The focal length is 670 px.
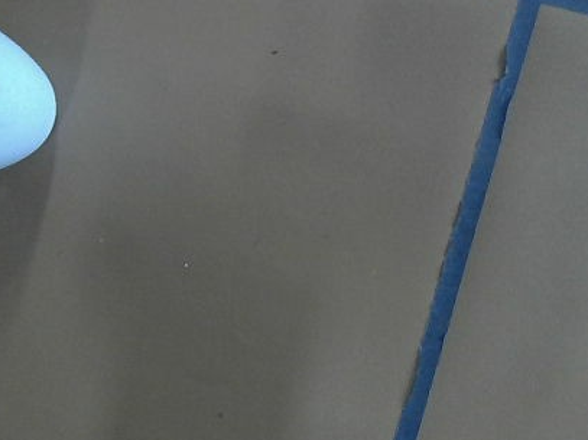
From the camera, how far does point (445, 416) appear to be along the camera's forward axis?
12.55 inches

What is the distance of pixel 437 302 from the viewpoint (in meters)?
0.316

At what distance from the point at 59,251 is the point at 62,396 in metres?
0.070

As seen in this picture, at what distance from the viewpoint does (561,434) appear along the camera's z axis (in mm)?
315

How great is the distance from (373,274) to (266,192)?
2.52 inches

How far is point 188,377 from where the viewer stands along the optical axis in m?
0.328

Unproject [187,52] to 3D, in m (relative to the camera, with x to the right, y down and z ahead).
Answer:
(-0.052, -0.081, 0.319)

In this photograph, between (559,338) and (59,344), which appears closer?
(559,338)

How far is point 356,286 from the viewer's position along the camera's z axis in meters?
0.319

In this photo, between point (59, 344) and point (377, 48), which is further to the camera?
point (59, 344)

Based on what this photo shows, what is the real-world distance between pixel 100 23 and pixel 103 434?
0.654 feet

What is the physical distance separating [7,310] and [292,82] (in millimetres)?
178

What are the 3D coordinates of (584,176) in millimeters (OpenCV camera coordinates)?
(135, -20, 306)

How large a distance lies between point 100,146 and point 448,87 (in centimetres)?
16.9

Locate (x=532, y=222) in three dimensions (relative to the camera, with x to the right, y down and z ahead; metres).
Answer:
(0.111, 0.001, 0.310)

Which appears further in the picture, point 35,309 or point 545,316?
point 35,309

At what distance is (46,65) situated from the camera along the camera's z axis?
0.325 metres

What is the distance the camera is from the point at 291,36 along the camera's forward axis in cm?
31.4

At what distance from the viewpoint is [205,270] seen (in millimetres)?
324

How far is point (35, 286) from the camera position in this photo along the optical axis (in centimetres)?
33.2
